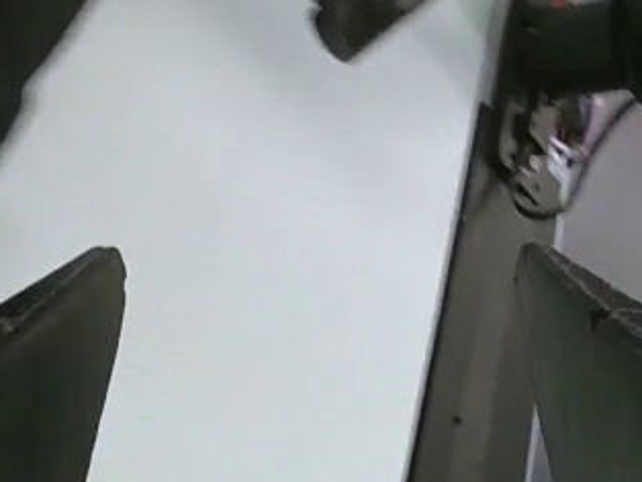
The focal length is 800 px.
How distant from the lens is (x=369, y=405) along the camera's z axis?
14.95 inches

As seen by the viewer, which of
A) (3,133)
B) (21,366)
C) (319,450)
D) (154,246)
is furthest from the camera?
(319,450)

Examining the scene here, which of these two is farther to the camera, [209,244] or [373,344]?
[373,344]

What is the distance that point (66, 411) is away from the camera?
0.119m

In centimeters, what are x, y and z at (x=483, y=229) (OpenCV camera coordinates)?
(9.7, -0.7, 47.6)

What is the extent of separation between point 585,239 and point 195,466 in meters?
0.414

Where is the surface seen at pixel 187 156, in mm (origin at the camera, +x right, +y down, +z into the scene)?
(-49, -31, 291)

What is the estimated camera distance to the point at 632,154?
2.380 ft

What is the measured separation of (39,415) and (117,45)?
18.6 cm

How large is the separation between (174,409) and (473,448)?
0.221 meters

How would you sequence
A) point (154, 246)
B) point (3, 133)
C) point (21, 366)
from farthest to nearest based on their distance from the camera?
point (154, 246), point (3, 133), point (21, 366)

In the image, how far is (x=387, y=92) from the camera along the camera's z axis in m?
0.402

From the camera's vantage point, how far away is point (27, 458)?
0.344 ft

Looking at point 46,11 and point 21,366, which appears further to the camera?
point 46,11

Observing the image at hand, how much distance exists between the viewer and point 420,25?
1.415ft

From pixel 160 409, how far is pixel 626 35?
0.361 m

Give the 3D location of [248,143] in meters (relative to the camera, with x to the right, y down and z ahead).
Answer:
(-0.029, -0.039, 0.318)

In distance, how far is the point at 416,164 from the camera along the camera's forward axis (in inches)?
16.59

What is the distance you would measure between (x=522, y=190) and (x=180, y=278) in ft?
0.943

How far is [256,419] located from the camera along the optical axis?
0.317 metres

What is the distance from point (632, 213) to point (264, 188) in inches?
19.38

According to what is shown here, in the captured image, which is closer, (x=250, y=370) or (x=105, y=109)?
(x=105, y=109)

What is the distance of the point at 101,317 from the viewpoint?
13.6 cm
